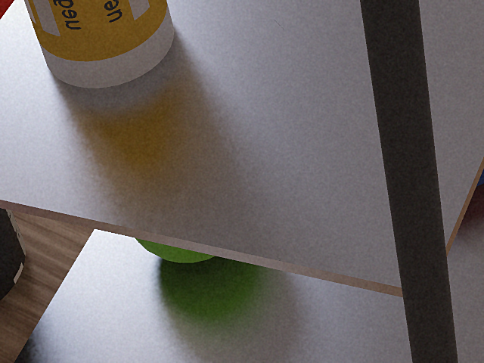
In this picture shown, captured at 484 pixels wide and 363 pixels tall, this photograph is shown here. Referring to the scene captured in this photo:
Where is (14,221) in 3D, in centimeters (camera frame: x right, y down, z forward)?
(-11.4, 2.0, 77.2)

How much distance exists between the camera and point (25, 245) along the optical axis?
0.796 metres

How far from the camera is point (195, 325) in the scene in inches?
28.89

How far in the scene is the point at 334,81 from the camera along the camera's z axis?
609 millimetres

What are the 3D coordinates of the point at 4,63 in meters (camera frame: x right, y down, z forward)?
(-0.100, -0.050, 0.650)

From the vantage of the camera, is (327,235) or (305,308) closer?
(327,235)

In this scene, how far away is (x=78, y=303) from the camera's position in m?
0.755

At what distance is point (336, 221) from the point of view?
1.833 ft

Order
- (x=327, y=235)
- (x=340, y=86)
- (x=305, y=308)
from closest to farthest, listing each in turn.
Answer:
1. (x=327, y=235)
2. (x=340, y=86)
3. (x=305, y=308)

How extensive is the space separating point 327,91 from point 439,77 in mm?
44

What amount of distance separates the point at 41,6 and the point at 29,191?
7.3cm

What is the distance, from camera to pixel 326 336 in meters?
0.716

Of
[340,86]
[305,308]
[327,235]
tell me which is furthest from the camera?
[305,308]

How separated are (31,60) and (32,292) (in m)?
0.164

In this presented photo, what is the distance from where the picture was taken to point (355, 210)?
0.561 metres

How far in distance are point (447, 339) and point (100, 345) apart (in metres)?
0.242

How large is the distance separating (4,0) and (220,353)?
0.885 feet

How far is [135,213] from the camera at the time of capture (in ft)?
1.897

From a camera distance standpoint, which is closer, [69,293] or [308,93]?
[308,93]

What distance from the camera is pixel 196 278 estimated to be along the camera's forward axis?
754 mm

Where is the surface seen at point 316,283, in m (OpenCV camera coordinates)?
(0.036, 0.049, 0.739)

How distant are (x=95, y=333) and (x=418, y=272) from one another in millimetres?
269

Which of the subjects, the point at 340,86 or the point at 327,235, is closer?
the point at 327,235
